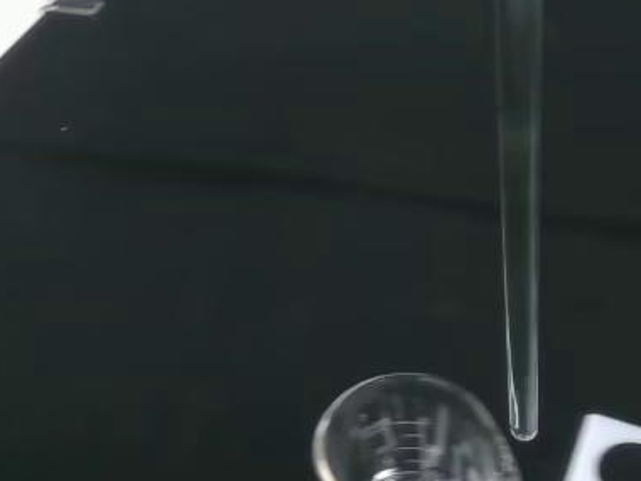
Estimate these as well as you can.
pixel x=478, y=4 farther than pixel x=210, y=429 by (metres): 0.285
pixel x=592, y=151 farther than pixel x=326, y=382 by (metres): 0.121
pixel x=312, y=54 farther than pixel x=338, y=196 by (metres): 0.125
measured depth of pixel x=58, y=461 (metres): 0.510
